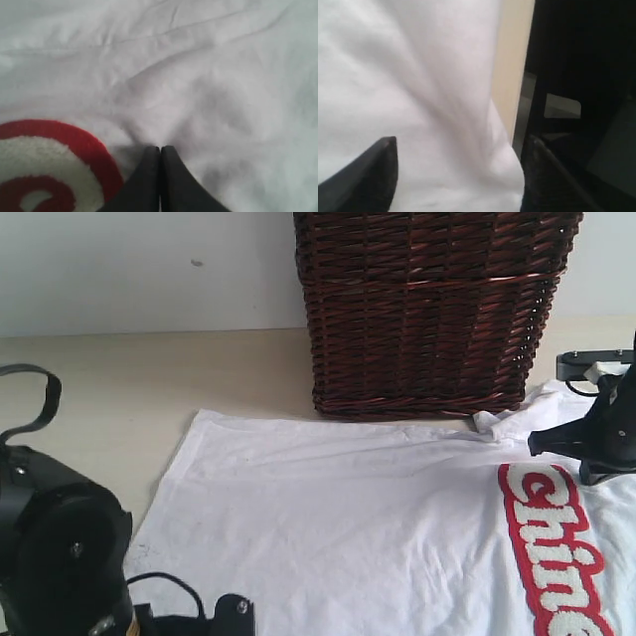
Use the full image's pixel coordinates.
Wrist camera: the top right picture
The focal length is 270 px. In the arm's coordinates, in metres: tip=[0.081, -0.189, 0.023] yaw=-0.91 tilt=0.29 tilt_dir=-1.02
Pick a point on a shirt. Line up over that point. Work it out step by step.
Shirt: at (397, 48)
Spot straight below the gripper: (447, 121)
Gap right in the picture ~ -0.023 m
Gap up in the picture ~ 0.043 m
Picture right, in the arm's axes = (cos(yaw), sin(yaw)) = (cos(-0.91), sin(-0.91)) = (0.614, -0.790)
Picture up, in the arm's axes = (-sin(yaw), cos(yaw)) = (0.790, 0.614)
Move = gap right * picture right + gap up * picture up = -0.023 * (0.614, -0.790) + 0.043 * (0.790, 0.614) = (0.020, 0.045) m
Target = tip + move = (0.081, -0.189) + (0.020, 0.045) = (0.101, -0.144) m
Length of the move = sqrt(0.020**2 + 0.045**2) = 0.049 m
Lined up to begin with (within 0.02 m)? 0.049 >= 0.02, so no
